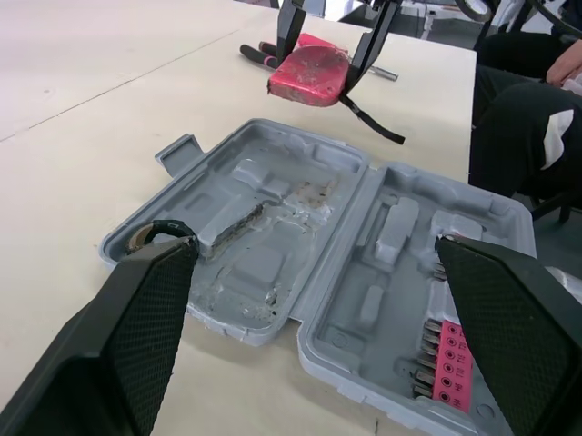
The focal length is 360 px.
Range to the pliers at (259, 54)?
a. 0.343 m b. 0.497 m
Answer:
b
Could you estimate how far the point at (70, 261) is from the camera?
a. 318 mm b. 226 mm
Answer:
b
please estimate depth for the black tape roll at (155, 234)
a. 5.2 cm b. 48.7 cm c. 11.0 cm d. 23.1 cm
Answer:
d
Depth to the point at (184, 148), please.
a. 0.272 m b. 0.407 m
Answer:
a
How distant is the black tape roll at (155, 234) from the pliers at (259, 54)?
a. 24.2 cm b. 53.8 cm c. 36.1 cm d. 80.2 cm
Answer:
c
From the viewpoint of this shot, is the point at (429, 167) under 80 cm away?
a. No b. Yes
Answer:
b
